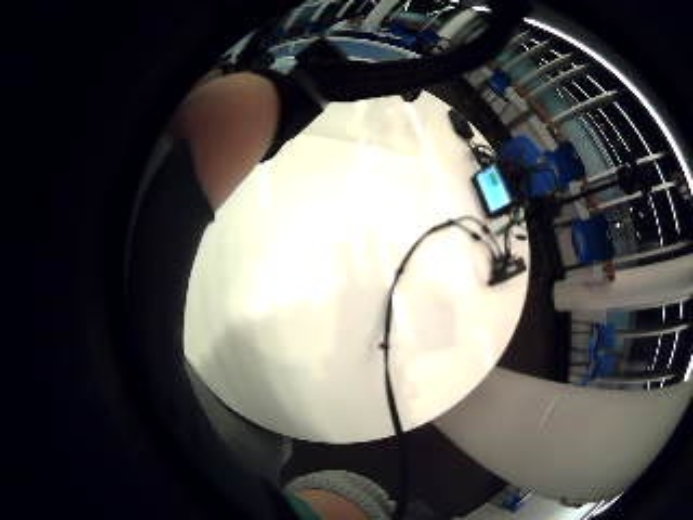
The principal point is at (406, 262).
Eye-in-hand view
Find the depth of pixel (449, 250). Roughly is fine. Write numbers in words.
thirty-seven centimetres

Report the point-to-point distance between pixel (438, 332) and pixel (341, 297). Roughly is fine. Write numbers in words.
nineteen centimetres

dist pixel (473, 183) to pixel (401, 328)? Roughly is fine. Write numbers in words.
forty-one centimetres

